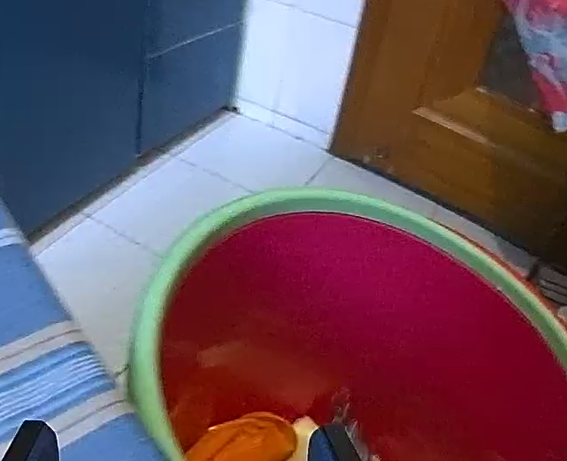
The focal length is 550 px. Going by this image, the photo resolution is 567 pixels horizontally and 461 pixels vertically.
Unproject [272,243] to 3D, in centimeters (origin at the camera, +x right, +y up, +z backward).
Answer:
(-0.7, -0.8, -32.1)

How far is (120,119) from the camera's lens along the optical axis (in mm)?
1052

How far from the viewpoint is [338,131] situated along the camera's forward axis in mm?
1352

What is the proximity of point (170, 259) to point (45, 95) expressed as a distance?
70.0cm

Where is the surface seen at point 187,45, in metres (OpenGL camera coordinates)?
(-0.197, 0.411, -1.145)

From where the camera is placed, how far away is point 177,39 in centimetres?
109.9

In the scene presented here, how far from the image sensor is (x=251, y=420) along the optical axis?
41.0 cm

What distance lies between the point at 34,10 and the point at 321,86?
77.6cm

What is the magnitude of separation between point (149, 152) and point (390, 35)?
61.9cm

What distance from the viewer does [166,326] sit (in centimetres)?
24.8

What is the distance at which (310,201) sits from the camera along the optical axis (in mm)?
322

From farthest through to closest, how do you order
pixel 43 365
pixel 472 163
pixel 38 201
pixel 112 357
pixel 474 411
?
pixel 472 163
pixel 38 201
pixel 112 357
pixel 474 411
pixel 43 365

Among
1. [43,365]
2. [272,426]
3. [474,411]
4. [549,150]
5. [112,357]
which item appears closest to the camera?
[43,365]

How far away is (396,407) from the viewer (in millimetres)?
402

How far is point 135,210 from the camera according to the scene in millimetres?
1102

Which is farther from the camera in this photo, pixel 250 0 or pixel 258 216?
pixel 250 0

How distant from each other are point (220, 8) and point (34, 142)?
0.57m

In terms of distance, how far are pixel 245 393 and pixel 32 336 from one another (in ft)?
0.76

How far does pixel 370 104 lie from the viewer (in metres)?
1.27

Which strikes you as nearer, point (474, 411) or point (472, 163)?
point (474, 411)

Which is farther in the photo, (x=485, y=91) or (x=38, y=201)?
(x=485, y=91)

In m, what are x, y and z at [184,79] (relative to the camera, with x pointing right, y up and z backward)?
(-0.214, 0.345, -1.189)

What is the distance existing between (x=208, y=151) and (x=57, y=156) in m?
0.46
